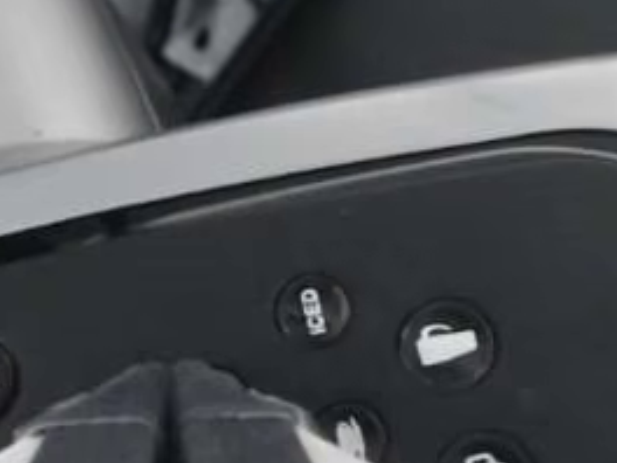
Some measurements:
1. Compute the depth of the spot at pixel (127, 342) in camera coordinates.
171mm
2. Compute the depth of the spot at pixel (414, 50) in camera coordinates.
498mm
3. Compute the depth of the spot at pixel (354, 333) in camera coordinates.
169mm
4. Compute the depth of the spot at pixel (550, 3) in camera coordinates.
489mm
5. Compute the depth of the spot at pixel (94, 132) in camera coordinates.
203mm
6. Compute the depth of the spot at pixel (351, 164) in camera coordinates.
177mm
